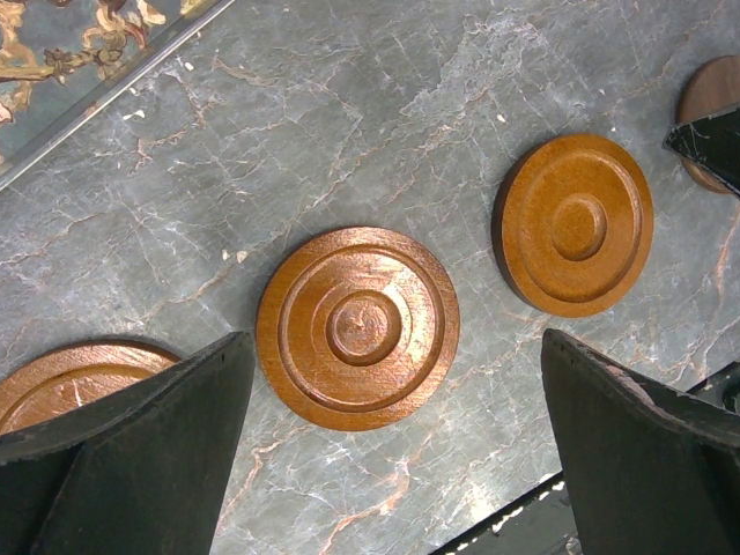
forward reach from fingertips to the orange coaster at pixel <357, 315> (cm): 7.3
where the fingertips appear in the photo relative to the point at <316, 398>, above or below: above
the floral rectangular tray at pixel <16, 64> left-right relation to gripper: left
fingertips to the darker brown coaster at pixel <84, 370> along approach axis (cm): 3.1
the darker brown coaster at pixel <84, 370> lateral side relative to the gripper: left
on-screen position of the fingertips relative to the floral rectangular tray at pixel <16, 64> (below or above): below
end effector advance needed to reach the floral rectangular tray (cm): 12.1
